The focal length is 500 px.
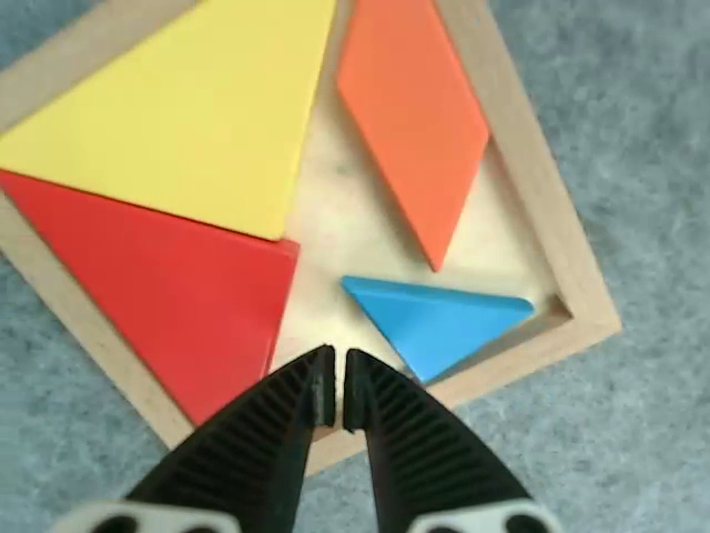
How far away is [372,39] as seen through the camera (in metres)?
0.103

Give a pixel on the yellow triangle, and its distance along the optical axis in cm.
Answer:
(188, 110), 10.6 cm

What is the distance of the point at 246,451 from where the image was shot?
0.289ft

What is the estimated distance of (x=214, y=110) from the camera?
10.7 cm

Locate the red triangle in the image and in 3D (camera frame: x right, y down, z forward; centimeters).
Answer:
(168, 300), at (-4.9, 0.8, 12.2)

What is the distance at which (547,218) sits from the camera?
0.118 metres

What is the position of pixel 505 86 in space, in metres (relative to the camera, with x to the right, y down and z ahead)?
(0.029, -0.039, 0.107)

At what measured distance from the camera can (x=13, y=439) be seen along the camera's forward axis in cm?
14.4

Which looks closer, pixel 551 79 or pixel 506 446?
pixel 551 79

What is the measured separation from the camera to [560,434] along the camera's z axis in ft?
0.485

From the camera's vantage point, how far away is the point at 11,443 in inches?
5.70

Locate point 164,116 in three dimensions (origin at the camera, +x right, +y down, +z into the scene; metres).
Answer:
(-0.043, -0.032, 0.107)

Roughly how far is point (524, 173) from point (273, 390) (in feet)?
0.241

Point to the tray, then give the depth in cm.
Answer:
(533, 168), 11.4 cm

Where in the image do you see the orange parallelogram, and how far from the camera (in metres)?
(416, 122), 0.108 metres

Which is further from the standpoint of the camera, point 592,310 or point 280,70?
point 592,310

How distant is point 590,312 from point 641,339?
0.024m

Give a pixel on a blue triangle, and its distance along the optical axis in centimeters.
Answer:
[439, 317], 12.6 centimeters

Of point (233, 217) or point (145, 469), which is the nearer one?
point (233, 217)

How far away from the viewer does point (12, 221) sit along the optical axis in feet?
0.377
